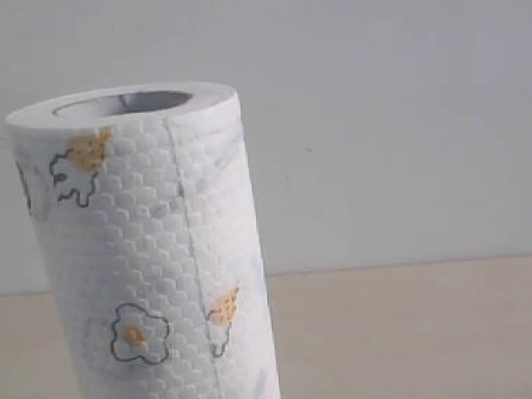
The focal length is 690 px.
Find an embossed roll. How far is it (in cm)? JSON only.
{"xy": [135, 178], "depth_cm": 22.2}
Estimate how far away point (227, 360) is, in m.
0.26
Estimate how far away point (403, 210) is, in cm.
68.3
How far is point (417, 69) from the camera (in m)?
0.62
